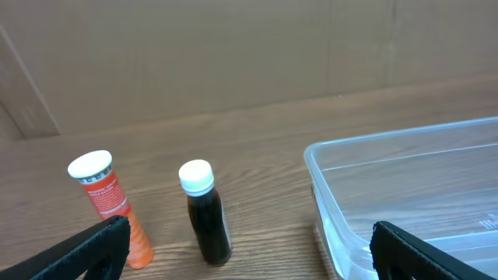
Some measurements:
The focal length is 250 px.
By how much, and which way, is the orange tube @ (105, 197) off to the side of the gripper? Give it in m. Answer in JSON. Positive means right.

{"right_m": -0.126}

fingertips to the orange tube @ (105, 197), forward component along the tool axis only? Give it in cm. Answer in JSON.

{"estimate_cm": 10.4}

